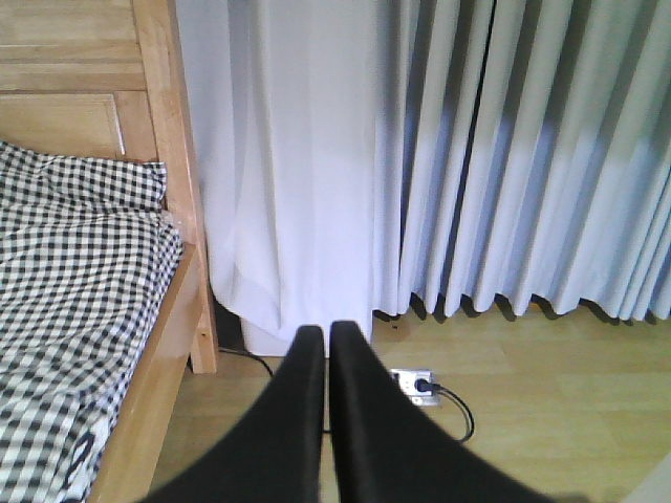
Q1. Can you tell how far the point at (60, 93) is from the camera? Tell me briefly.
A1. The point at (60, 93) is at a depth of 101.0 centimetres.

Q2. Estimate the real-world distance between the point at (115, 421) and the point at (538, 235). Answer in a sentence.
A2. Taking depth into account, the point at (115, 421) and the point at (538, 235) are 114.0 centimetres apart.

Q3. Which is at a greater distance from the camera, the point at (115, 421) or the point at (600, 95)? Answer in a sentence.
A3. Depth comparison of the point at (115, 421) and the point at (600, 95): the farther is the point at (600, 95).

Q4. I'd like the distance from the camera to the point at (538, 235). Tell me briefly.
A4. The depth of the point at (538, 235) is 141.4 centimetres.

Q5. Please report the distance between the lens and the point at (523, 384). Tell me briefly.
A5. The point at (523, 384) sits 135.8 centimetres from the camera.

